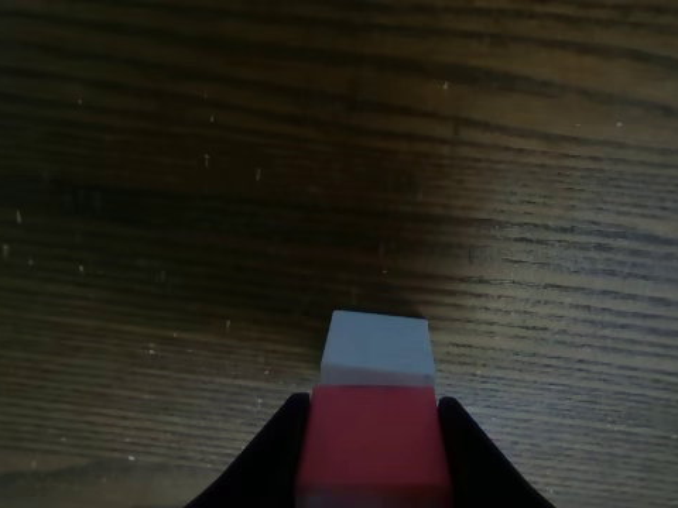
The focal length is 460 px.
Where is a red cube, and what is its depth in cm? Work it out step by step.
Pixel: (372, 464)
Edge pixels: (304, 446), (442, 446)
Apparent size = 442 - 304 = 138 px
True size ≈ 2.4 cm
Distance = focal length · true size / apparent size = 460 · 2.4 / 138 = 8.0 cm
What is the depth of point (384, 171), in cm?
11.3
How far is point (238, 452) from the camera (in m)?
0.072
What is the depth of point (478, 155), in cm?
11.1
